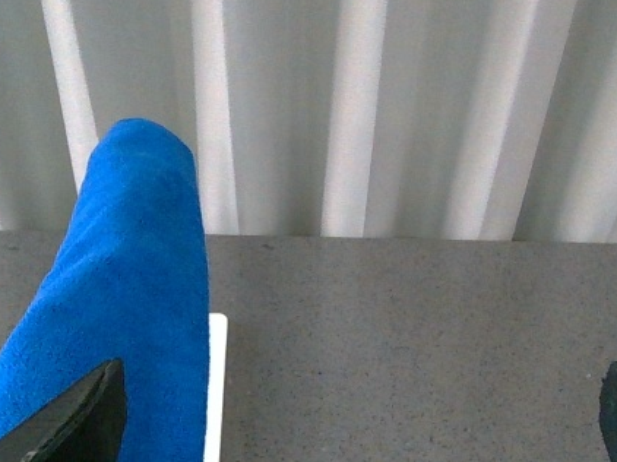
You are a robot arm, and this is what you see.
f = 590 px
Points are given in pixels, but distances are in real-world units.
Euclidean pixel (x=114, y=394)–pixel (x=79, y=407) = 1.1 cm
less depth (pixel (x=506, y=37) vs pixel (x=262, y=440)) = pixel (x=262, y=440)
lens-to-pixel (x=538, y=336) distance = 55.3 cm
